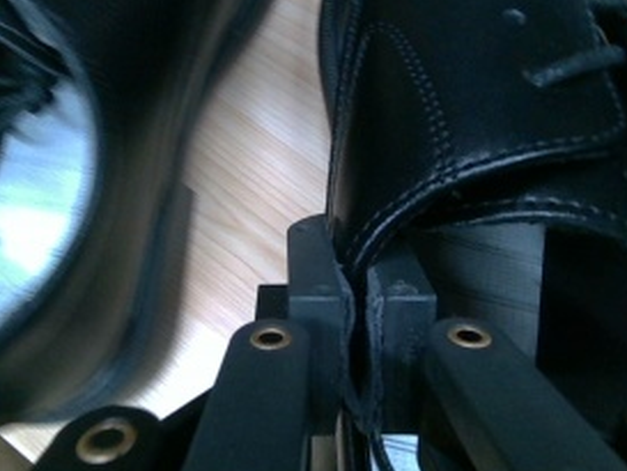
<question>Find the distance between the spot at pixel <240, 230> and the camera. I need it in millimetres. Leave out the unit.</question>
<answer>197</answer>
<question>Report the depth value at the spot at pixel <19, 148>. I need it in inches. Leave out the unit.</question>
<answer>7.8</answer>
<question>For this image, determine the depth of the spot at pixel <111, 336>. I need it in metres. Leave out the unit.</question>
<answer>0.158</answer>
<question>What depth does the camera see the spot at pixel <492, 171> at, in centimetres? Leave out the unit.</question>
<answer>7.7</answer>
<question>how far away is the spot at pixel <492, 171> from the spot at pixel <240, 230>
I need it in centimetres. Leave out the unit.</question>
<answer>13.3</answer>
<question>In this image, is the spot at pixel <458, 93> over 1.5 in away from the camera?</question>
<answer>yep</answer>
